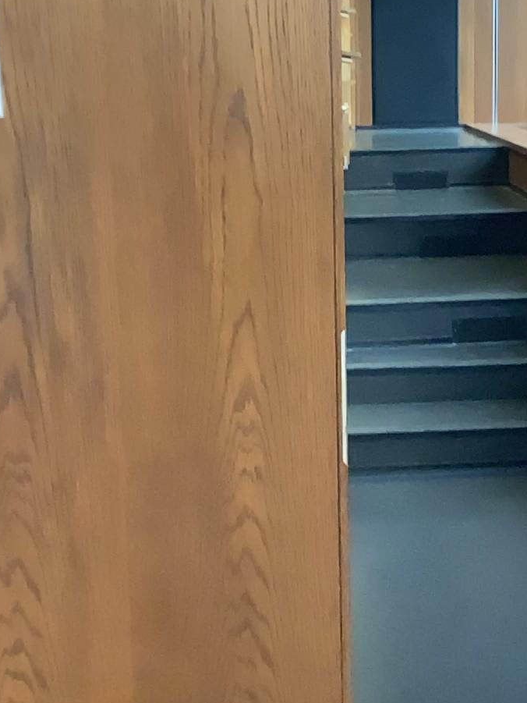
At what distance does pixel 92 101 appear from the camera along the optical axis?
1.80 m

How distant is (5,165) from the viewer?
1823 millimetres

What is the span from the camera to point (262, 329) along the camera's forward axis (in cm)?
188

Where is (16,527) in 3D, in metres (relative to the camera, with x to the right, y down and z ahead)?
(-0.37, 0.26, 1.96)

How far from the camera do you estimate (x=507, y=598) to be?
11.4 ft

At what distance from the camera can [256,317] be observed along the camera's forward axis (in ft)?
6.17

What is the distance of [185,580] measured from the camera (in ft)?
6.52

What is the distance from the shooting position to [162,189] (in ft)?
6.01

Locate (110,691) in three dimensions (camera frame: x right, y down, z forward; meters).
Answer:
(-0.24, 0.53, 2.03)

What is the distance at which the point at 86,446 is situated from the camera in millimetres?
1930

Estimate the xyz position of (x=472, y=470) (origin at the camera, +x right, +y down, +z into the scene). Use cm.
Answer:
(73, 41, 436)

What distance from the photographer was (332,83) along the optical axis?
1.80m
